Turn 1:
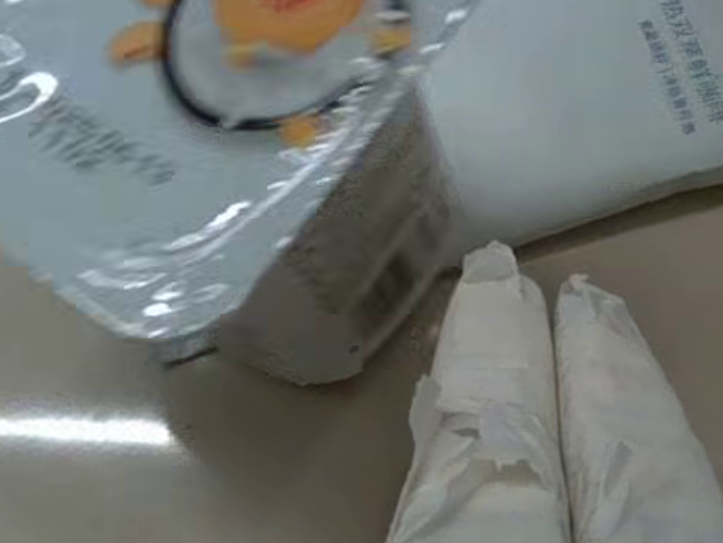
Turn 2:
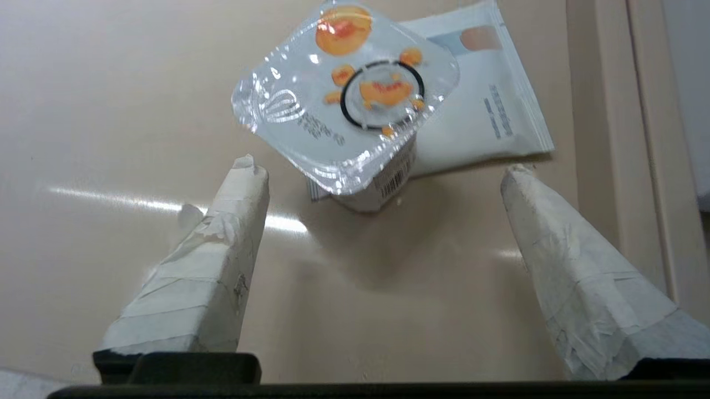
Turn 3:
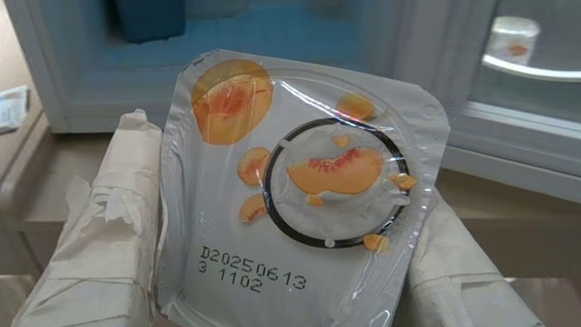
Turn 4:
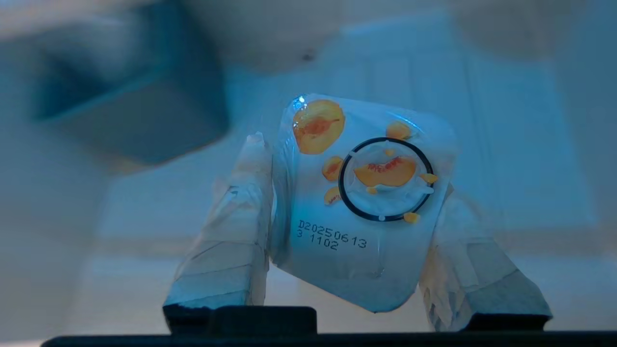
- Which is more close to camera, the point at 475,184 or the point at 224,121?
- the point at 475,184
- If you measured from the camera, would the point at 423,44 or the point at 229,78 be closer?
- the point at 423,44
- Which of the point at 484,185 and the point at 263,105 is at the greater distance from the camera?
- the point at 263,105
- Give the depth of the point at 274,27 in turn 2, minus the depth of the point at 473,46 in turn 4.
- 4.1 cm
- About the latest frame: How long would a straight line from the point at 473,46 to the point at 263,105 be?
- 14.0 cm
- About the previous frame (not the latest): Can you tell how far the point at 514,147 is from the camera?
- 43.4 cm
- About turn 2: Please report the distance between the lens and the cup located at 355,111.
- 11.9 cm
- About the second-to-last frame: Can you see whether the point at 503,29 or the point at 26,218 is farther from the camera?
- the point at 503,29
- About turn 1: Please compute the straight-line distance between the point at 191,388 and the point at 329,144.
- 7.3 cm
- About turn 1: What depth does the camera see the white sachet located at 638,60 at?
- 17.7 cm
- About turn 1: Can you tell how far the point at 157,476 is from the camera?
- 16.0 cm
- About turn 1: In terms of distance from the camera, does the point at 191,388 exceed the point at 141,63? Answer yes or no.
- yes
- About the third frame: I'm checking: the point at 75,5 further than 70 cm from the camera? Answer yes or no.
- no
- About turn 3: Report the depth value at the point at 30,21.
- 42.2 cm
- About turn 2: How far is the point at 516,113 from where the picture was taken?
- 18.6 cm
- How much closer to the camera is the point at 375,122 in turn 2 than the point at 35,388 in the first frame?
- 5.2 cm
